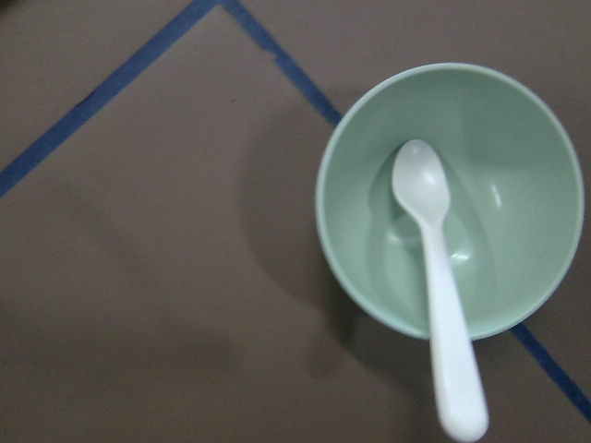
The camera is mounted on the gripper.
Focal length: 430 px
Relative to the camera, the spoon located at column 440, row 277 sits at a depth of 0.218 m.
Between pixel column 565, row 166 and pixel column 293, row 317, the one lying at greater depth is pixel column 293, row 317.
The distance from the camera to the bowl located at column 517, row 184 is 0.231 m.
As far as I can tell, pixel column 317, row 318 is 0.251 m from the camera.
The bowl located at column 517, row 184 and the spoon located at column 440, row 277 sit about 0.068 m from each other.
The range from the camera to pixel column 308, row 92 is 0.246 m.
